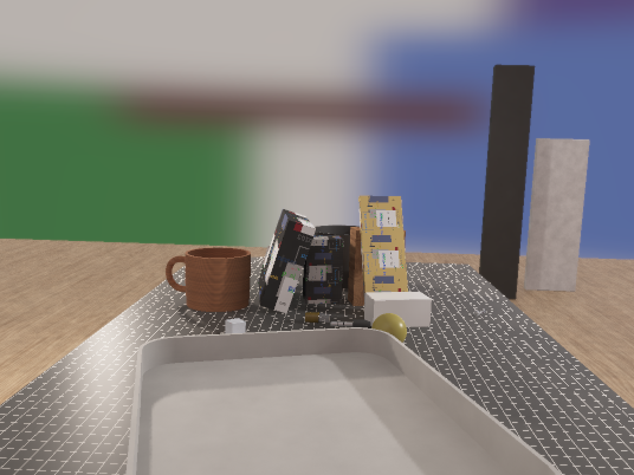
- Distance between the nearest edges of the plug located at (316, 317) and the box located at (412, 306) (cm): 5.1 centimetres
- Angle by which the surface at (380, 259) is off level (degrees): 67 deg
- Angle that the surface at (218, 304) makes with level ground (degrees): 87 deg
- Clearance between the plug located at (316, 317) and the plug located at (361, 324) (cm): 1.7 centimetres
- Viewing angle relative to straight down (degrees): 82 deg
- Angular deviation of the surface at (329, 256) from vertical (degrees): 0 deg
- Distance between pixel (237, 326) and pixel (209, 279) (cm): 13.0 centimetres
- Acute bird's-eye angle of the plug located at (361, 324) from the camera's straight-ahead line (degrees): 89 deg
